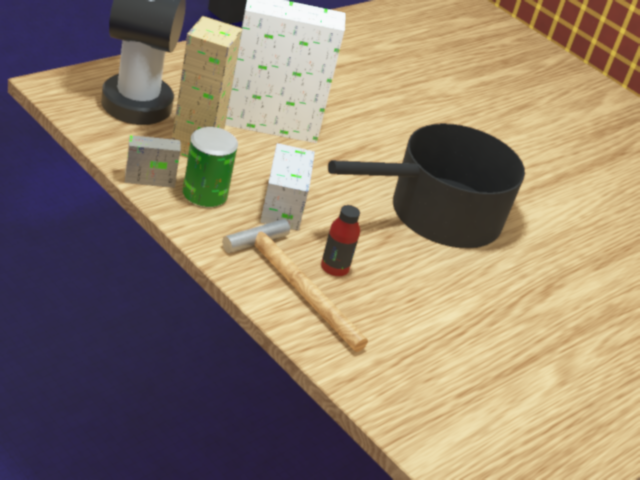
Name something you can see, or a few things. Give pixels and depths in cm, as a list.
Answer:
- pot [457,167]: 195.5 cm

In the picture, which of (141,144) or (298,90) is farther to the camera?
(298,90)

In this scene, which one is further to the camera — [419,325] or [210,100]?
[210,100]

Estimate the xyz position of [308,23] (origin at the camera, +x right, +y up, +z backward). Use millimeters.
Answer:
(-19, 358, -1840)

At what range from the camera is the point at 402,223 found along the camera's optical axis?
1846 millimetres

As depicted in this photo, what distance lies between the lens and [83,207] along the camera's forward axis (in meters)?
2.799

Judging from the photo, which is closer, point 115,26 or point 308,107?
point 115,26

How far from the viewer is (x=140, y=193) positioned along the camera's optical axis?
1.764m

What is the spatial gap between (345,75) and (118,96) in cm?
49.8

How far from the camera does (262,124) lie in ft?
6.440

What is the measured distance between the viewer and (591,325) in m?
1.737

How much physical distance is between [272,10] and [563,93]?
2.508ft

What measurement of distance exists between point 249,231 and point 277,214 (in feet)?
0.238

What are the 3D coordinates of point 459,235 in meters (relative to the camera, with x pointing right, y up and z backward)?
(0.226, 0.007, -1.807)

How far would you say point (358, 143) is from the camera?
79.21 inches

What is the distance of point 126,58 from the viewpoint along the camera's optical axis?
6.134ft

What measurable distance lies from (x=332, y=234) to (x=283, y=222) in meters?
0.106

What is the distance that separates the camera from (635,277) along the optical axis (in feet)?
6.112
